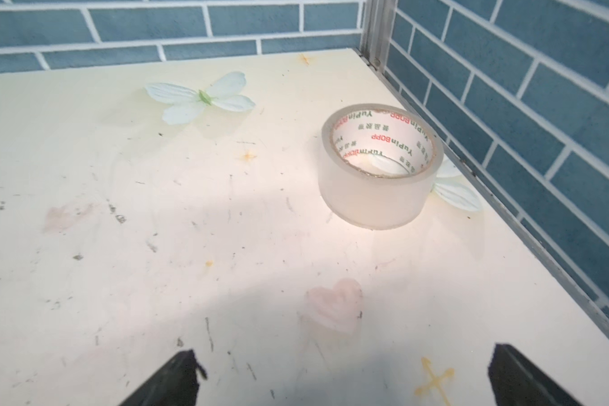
Is the gripper to the left of the tape roll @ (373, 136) in the image? Answer yes or no.
Yes
How far must I push the gripper forward so the fingertips line up with the tape roll, in inches? Roughly is fine. Reply in plain English.
Something like 8 inches.
